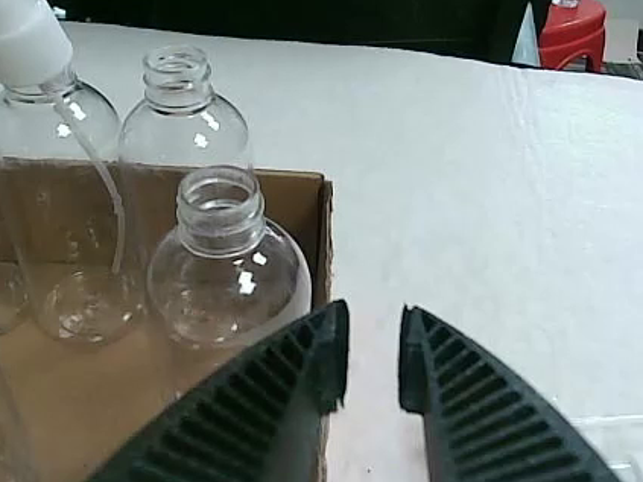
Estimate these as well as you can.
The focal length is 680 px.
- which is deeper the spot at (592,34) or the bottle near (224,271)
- The spot at (592,34).
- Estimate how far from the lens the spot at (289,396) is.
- 104 mm.
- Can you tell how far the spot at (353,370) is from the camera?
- 256 mm.
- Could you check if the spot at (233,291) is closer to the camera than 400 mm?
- Yes.
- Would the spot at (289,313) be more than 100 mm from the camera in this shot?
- Yes.
